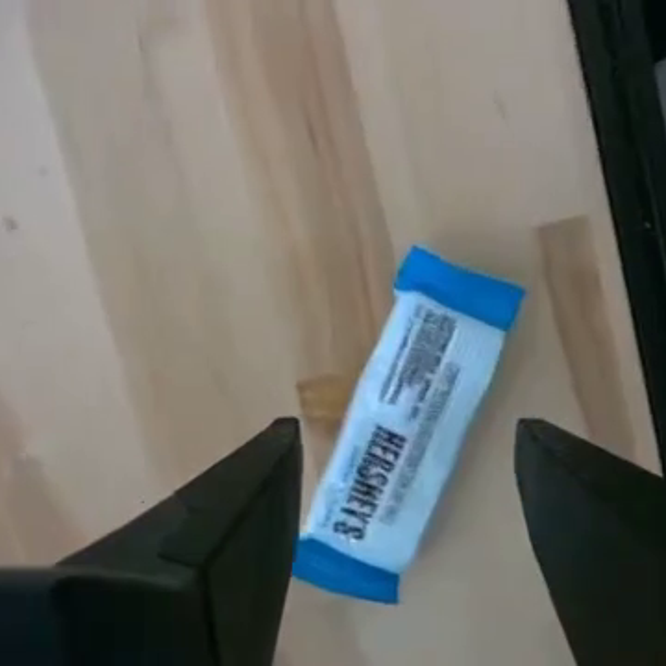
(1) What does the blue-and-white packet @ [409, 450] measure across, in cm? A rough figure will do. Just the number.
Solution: 3
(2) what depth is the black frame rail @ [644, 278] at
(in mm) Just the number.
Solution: 168
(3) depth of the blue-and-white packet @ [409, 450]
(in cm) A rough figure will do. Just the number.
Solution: 15
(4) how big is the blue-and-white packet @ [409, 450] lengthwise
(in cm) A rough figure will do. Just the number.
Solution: 9
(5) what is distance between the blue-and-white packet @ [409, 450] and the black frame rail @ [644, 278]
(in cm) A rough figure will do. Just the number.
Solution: 8
